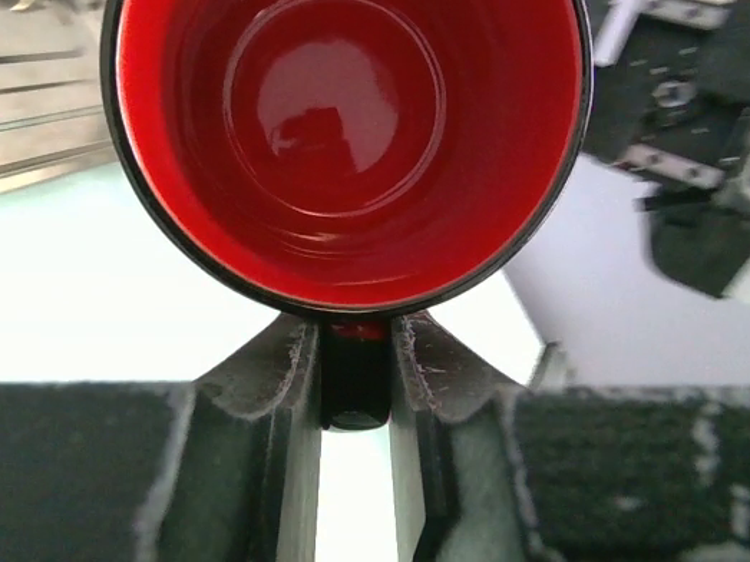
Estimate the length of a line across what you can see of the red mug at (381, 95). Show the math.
Real span ≈ 9.1 cm
Endpoints: (105, 95), (590, 95)
Apparent span = 590 - 105 = 485 px
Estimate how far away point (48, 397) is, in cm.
3.5
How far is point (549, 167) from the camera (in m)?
0.11
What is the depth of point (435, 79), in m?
0.15
